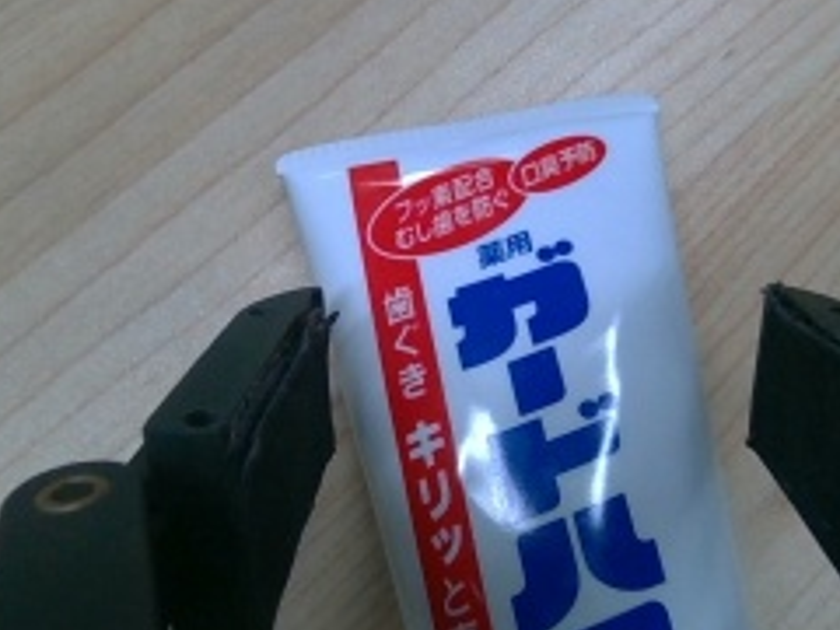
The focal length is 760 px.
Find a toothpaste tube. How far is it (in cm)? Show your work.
Position in the image: (488, 236)
Edges: (365, 460), (699, 400)
Span in the image = sqrt((699 - 365)^2 + (460 - 400)^2) = 339 px
True span: about 4.8 cm
Distance = focal length * true span / span in the image = 760 * 4.8 / 339 = 10.8 cm
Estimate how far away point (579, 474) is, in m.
0.105
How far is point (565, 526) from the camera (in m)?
0.104
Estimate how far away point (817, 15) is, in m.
0.135
